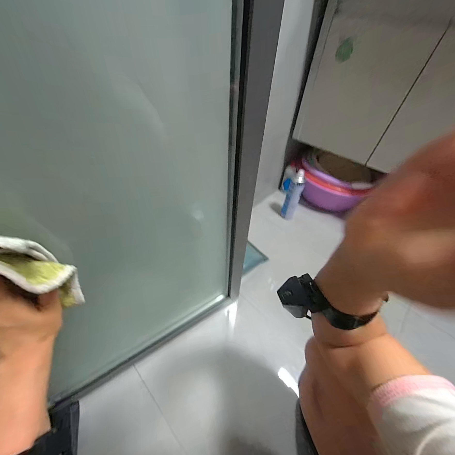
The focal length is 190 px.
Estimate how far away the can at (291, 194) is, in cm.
93.5
